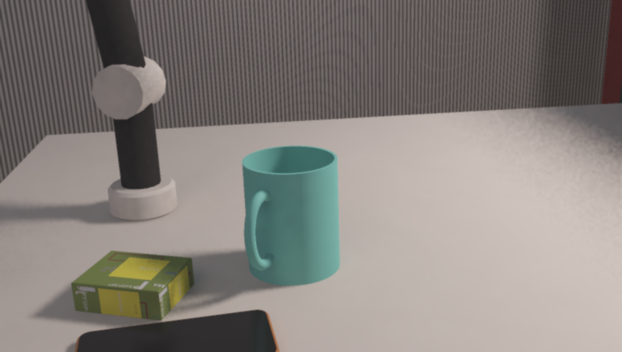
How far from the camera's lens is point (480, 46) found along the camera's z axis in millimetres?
3018

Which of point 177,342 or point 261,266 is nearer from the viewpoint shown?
point 177,342

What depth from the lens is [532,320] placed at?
1.959 feet

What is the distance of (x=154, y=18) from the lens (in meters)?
2.619

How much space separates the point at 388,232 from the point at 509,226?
0.133 meters

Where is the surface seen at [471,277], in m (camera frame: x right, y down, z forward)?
(0.151, 0.096, 0.674)

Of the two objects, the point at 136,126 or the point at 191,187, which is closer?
the point at 136,126

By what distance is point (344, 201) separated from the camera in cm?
87.6

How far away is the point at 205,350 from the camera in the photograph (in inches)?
21.91

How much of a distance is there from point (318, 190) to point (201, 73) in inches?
85.02

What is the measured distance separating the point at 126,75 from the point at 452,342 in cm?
44.9

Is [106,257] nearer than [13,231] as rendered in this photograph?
Yes

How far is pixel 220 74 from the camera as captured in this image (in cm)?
274.9

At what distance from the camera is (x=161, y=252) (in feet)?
2.464

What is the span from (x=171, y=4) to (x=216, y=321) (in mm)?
2201

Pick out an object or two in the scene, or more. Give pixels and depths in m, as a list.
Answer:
- box (133, 284): 0.621 m

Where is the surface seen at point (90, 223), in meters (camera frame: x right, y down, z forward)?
(-0.257, 0.055, 0.835)

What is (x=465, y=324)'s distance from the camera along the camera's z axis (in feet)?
1.953
